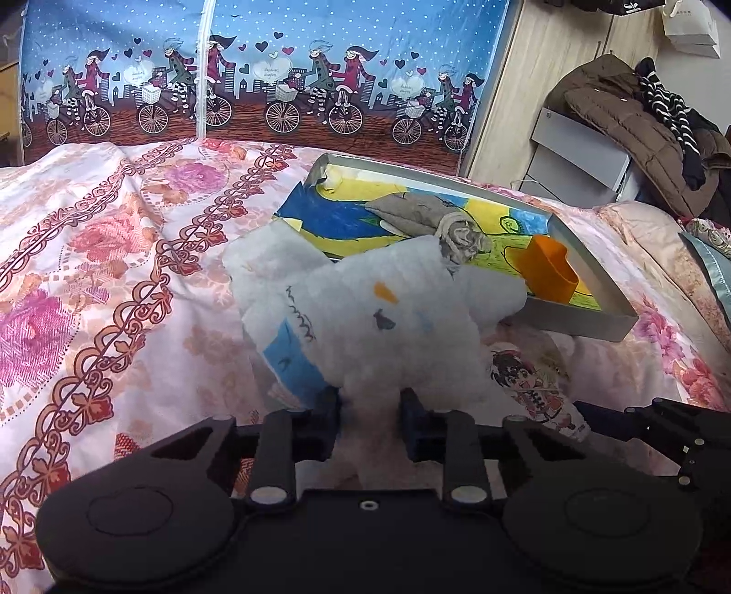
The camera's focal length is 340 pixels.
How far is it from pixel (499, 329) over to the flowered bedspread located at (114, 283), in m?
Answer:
0.306 meters
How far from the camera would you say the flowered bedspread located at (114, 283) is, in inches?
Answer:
8.1 inches
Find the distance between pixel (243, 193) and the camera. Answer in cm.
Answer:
34.9 centimeters
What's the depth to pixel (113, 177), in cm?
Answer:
31.8 centimeters
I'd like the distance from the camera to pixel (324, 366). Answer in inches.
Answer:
5.2 inches
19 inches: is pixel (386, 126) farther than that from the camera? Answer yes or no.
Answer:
yes
